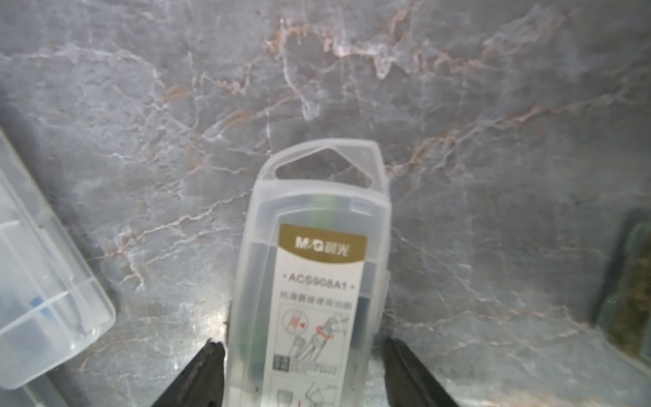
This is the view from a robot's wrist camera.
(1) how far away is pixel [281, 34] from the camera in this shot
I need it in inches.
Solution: approx. 3.2 inches
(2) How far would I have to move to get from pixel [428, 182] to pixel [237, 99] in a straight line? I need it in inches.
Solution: approx. 2.6 inches
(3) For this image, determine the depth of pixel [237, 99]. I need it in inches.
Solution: approx. 3.3 inches
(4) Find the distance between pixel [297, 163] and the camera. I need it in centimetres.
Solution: approx. 8.7 centimetres
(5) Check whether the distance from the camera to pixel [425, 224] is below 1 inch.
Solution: no
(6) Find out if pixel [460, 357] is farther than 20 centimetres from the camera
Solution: no
